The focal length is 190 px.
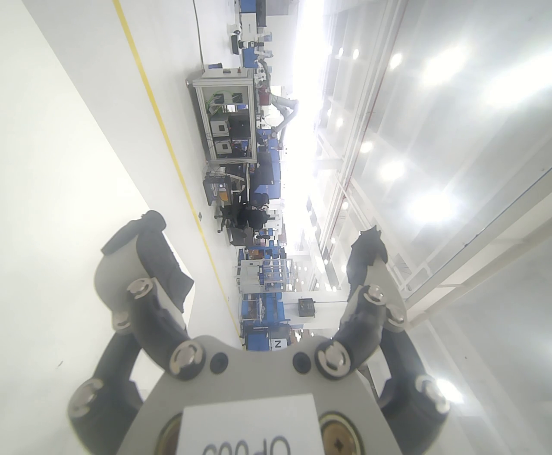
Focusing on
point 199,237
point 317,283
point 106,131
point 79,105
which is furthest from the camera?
point 317,283

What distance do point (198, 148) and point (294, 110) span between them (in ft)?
5.82

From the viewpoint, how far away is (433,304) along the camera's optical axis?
452.3 cm

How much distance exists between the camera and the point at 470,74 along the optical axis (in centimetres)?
317.8

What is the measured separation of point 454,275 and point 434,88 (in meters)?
3.71

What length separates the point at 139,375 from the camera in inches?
19.77

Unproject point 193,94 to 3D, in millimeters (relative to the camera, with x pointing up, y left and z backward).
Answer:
(1926, 1054, -2810)

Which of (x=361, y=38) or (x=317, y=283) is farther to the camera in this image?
(x=317, y=283)

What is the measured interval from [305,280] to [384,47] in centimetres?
743.4

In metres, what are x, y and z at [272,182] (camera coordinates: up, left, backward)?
(0.862, -0.144, -3.778)

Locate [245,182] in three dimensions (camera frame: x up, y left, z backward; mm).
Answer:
(839, 390, -3675)

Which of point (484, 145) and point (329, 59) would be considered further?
point (329, 59)

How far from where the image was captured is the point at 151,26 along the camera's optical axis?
183.0 cm

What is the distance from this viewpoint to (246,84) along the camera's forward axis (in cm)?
272.4

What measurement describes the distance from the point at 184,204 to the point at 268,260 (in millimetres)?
4642

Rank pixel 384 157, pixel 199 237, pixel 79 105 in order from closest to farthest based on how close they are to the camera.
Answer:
pixel 79 105, pixel 199 237, pixel 384 157

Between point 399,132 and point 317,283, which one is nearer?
point 399,132

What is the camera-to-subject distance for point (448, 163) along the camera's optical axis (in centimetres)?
370.2

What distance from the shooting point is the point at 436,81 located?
3.72 meters

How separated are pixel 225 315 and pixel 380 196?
5.30m

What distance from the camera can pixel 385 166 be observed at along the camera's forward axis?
5.23m

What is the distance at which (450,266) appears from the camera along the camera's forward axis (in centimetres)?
370.3

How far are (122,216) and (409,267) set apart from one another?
6120 mm
